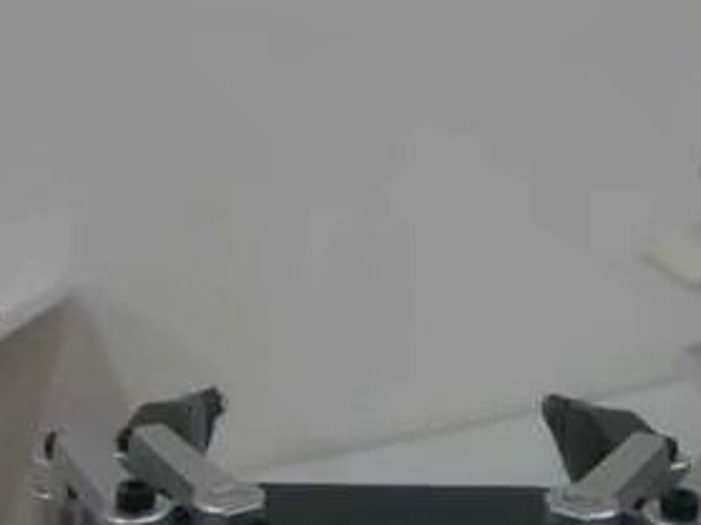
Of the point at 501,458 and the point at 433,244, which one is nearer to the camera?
the point at 501,458

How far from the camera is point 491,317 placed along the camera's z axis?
71.6 cm

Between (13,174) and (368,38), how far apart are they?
0.336 metres

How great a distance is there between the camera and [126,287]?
2.425 ft

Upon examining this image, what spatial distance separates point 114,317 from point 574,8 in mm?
478

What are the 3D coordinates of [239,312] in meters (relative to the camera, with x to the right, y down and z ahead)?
(-0.097, 0.043, 0.734)

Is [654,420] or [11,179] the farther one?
[11,179]

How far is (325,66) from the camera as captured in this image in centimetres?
69.1

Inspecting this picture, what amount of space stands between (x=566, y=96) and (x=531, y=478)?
1.001 ft

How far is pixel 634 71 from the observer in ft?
2.198

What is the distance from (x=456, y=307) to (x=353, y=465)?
0.159m

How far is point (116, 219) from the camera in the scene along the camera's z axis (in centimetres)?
72.9

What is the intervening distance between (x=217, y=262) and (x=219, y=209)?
4.7 cm

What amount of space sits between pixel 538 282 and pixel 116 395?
38.9cm

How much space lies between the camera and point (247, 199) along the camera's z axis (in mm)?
716

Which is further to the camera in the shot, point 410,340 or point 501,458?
point 410,340

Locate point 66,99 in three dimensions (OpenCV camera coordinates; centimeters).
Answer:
(-24.8, -14.3, 71.5)

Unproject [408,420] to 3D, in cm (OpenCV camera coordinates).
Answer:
(5.1, 13.8, 73.7)

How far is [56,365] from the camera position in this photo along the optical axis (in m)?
0.758

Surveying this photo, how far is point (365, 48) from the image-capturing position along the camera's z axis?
68.5 cm

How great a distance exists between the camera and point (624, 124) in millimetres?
678
